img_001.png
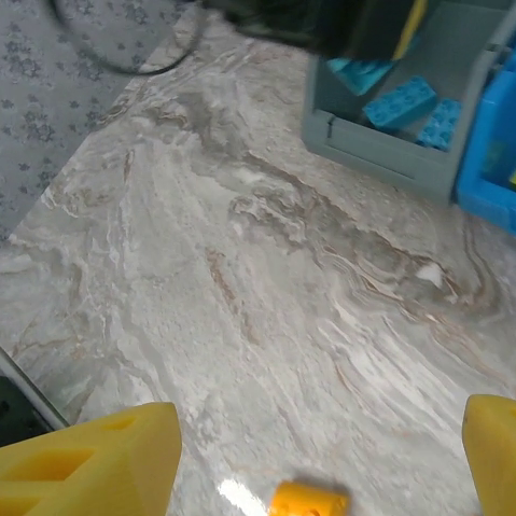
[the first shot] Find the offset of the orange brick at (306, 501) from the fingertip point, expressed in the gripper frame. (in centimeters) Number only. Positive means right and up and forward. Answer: (-0.7, -20.2, 12.0)
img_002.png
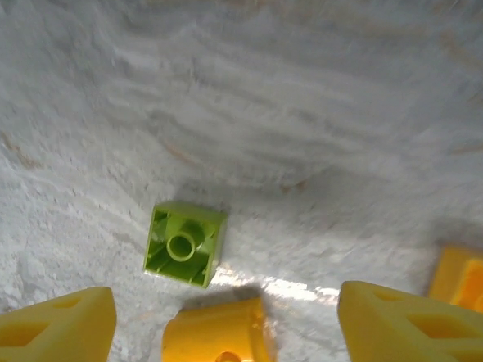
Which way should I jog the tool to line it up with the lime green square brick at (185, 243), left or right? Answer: left
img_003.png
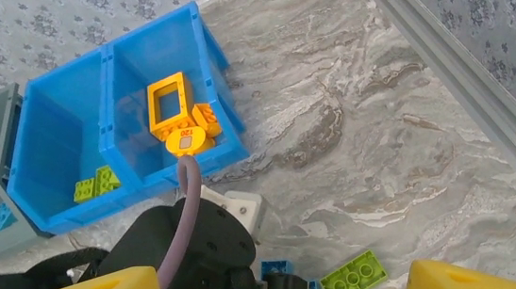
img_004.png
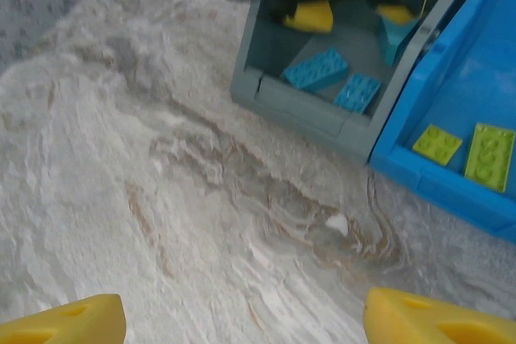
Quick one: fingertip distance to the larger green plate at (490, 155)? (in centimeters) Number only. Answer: 31.0
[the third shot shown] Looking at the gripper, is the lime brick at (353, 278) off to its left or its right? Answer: right
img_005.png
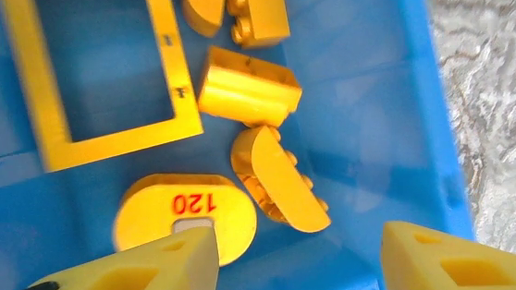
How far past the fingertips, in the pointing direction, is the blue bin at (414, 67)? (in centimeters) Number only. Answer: 4.2
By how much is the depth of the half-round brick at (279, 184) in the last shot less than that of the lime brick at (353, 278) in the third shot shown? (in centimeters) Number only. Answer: 20.5
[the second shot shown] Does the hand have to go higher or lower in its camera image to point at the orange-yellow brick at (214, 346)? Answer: down
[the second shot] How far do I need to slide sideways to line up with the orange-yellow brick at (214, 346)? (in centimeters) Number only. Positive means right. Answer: -0.5
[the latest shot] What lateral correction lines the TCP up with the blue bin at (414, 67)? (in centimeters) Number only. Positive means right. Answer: 3.8
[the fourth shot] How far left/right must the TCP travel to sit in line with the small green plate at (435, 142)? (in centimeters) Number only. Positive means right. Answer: 17.8
